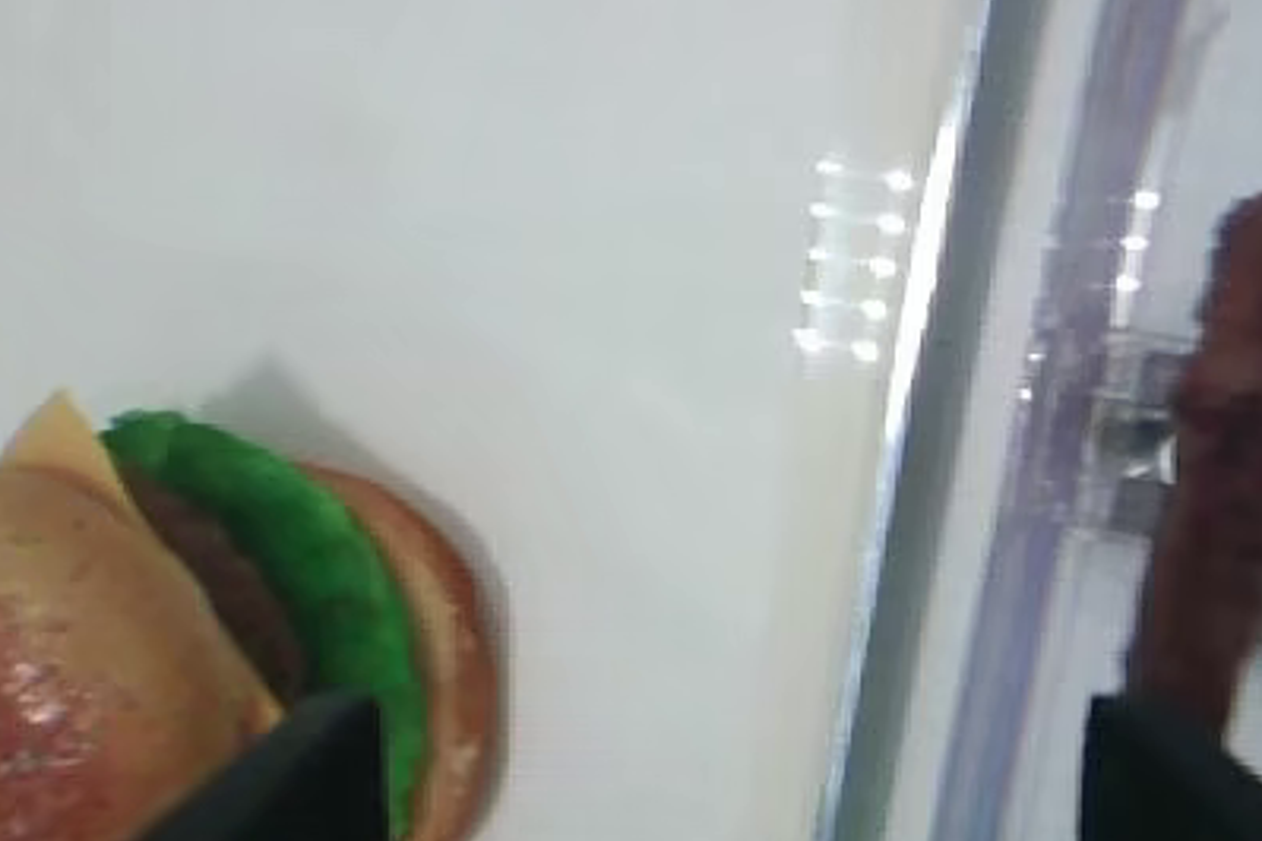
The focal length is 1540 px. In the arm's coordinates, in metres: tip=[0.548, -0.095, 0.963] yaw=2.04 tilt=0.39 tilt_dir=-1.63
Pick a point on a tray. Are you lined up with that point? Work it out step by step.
Tray: pixel (488, 150)
Going straight down, the gripper lands at: (1041, 451)
Offset right in the picture ≈ -0.113 m
Offset up in the picture ≈ 0.055 m
Picture right, in the arm's axes = (cos(yaw), sin(yaw)) = (cos(2.04), sin(2.04)) = (-0.452, 0.892)
Picture up, in the arm's axes = (-sin(yaw), cos(yaw)) = (-0.892, -0.452)
Move = offset right × picture right + offset up × picture up = -0.113 × (-0.452, 0.892) + 0.055 × (-0.892, -0.452) = (0.002, -0.126) m
Target = tip + move = (0.548, -0.095) + (0.002, -0.126) = (0.550, -0.221) m
Distance to move = √(0.002² + (-0.126)²) = 0.126 m
Lined up (within 0.02 m)? 0.126 ≥ 0.02, so no
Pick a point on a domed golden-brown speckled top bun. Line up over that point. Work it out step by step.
Domed golden-brown speckled top bun: pixel (33, 681)
Going straight down, the gripper lands at: (1041, 451)
Offset right in the picture ≈ -0.157 m
Offset up in the picture ≈ -0.036 m
Picture right, in the arm's axes = (cos(yaw), sin(yaw)) = (cos(2.04), sin(2.04)) = (-0.452, 0.892)
Picture up, in the arm's axes = (-sin(yaw), cos(yaw)) = (-0.892, -0.452)
Move = offset right × picture right + offset up × picture up = -0.157 × (-0.452, 0.892) + (-0.036) × (-0.892, -0.452) = (0.103, -0.124) m
Target = tip + move = (0.548, -0.095) + (0.103, -0.124) = (0.651, -0.219) m
Distance to move = √(0.103² + (-0.124)²) = 0.161 m
Lined up already (within 0.02 m)? 0.161 ≥ 0.02, so no
